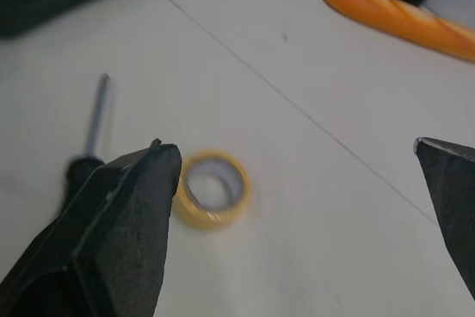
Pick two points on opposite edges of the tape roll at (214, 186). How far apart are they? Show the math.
Real size ~ 4.8 cm
Edge pixels: (203, 229), (224, 153)
Size in the image = sqrt((224 - 203)**2 + (229 - 153)**2) = 79 px
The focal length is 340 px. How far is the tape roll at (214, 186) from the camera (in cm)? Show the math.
Depth = focal length * real size / size in the image = 340 * 4.8 / 79 = 20.7 cm
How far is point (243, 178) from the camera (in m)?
0.21
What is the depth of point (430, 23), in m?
0.47
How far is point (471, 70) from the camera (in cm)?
49.8
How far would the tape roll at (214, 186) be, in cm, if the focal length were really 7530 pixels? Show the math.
Depth = focal length * real size / size in the image = 7530 * 4.8 / 79 = 457.5 cm
